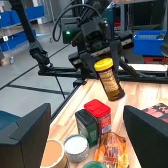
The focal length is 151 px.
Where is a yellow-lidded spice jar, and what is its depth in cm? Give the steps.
Location: (109, 80)
Edge pixels: (101, 59), (116, 99)
Size in the image = √((116 - 101)² + (99 - 59)²) = 43 px
True size ≈ 11.2 cm
Distance = focal length × true size / size in the image = 151 × 11.2 / 43 = 39.3 cm
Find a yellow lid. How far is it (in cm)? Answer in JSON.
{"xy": [103, 64], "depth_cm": 36.9}
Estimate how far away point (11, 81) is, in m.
2.570
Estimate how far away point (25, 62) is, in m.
3.317
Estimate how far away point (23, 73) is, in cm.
282.2
